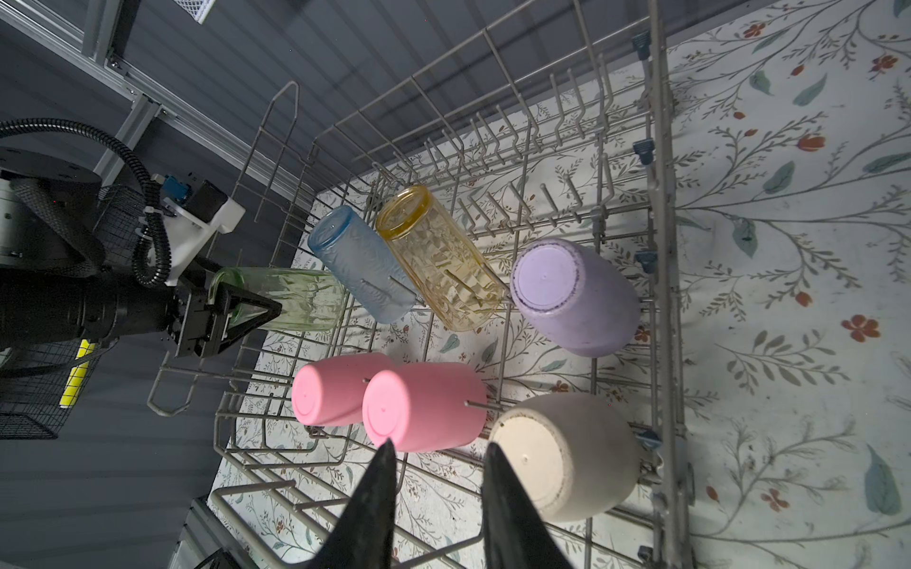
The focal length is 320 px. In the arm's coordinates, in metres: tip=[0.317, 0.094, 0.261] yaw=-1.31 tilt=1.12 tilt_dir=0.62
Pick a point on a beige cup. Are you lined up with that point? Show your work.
Beige cup: at (564, 437)
Going straight down, the gripper lands at: (559, 471)
Error right in the picture ≈ 0.005 m
Error up in the picture ≈ 0.014 m
Picture right, in the arm's axes = (cos(yaw), sin(yaw)) = (cos(-1.31), sin(-1.31)) = (0.258, -0.966)
Picture up, in the arm's axes = (-sin(yaw), cos(yaw)) = (0.966, 0.258)
Move = error right · picture right + error up · picture up = 0.005 · (0.258, -0.966) + 0.014 · (0.966, 0.258) = (0.015, -0.001) m
Goal = tip + move = (0.317, 0.094) + (0.015, -0.001) = (0.332, 0.093) m
Length of the move = √(0.015² + (-0.001)²) = 0.015 m
Lined up (within 0.02 m)? 0.015 < 0.02, so yes
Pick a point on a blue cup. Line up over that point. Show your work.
Blue cup: at (349, 247)
Going straight down, the gripper lands at: (559, 471)
Error right in the picture ≈ -0.198 m
Error up in the picture ≈ 0.209 m
Picture right, in the arm's axes = (cos(yaw), sin(yaw)) = (cos(-1.31), sin(-1.31)) = (0.258, -0.966)
Picture up, in the arm's axes = (-sin(yaw), cos(yaw)) = (0.966, 0.258)
Move = error right · picture right + error up · picture up = -0.198 · (0.258, -0.966) + 0.209 · (0.966, 0.258) = (0.151, 0.245) m
Goal = tip + move = (0.317, 0.094) + (0.151, 0.245) = (0.468, 0.339) m
Length of the move = √(0.151² + 0.245²) = 0.288 m
Already lined up (within 0.02 m)? 0.288 ≥ 0.02, so no
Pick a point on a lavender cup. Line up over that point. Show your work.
Lavender cup: at (574, 295)
Going straight down, the gripper lands at: (559, 471)
Error right in the picture ≈ 0.026 m
Error up in the picture ≈ 0.089 m
Picture right, in the arm's axes = (cos(yaw), sin(yaw)) = (cos(-1.31), sin(-1.31)) = (0.258, -0.966)
Picture up, in the arm's axes = (-sin(yaw), cos(yaw)) = (0.966, 0.258)
Move = error right · picture right + error up · picture up = 0.026 · (0.258, -0.966) + 0.089 · (0.966, 0.258) = (0.093, -0.002) m
Goal = tip + move = (0.317, 0.094) + (0.093, -0.002) = (0.410, 0.092) m
Length of the move = √(0.093² + (-0.002)²) = 0.093 m
Already lined up (within 0.02 m)? 0.093 ≥ 0.02, so no
